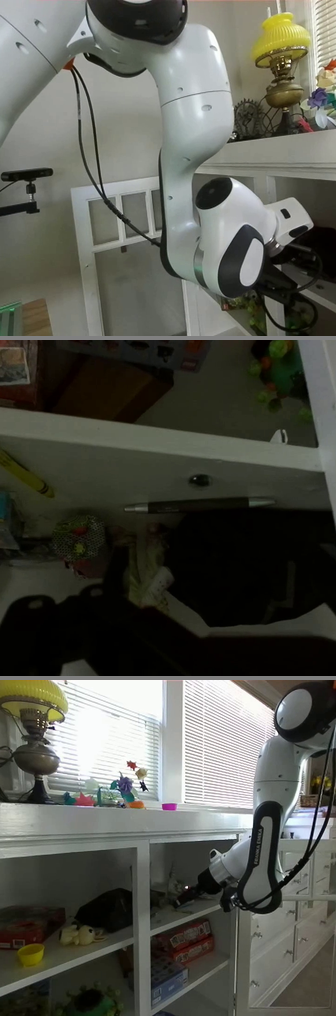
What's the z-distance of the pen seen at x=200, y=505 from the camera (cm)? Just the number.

30.7

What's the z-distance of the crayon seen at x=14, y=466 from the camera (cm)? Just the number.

23.4

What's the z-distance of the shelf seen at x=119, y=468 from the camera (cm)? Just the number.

25.3

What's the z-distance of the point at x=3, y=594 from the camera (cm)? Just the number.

53.7

